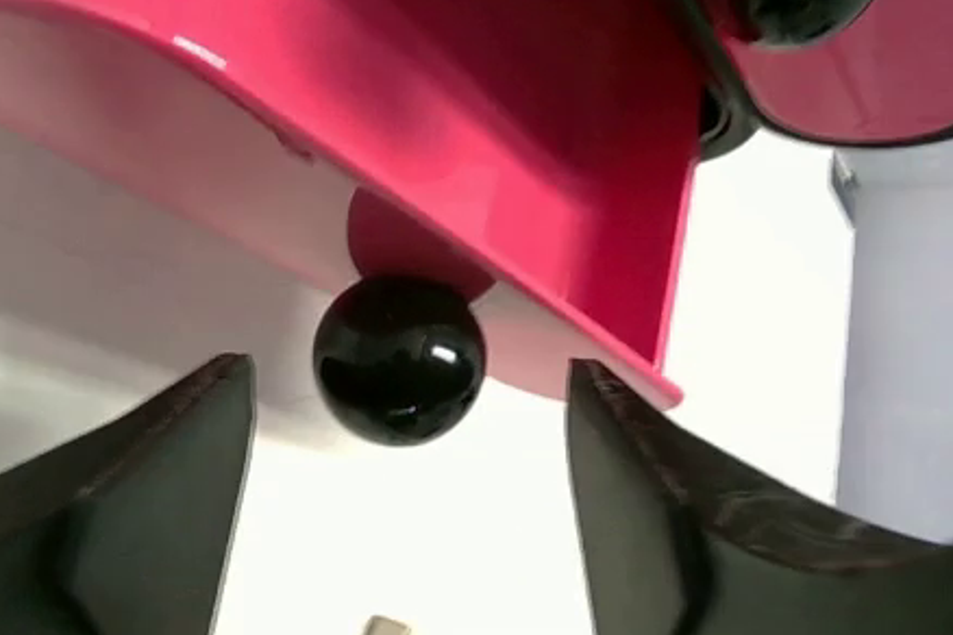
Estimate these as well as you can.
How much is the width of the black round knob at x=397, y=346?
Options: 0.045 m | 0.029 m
0.029 m
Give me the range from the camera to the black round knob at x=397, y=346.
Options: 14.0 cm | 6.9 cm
14.0 cm
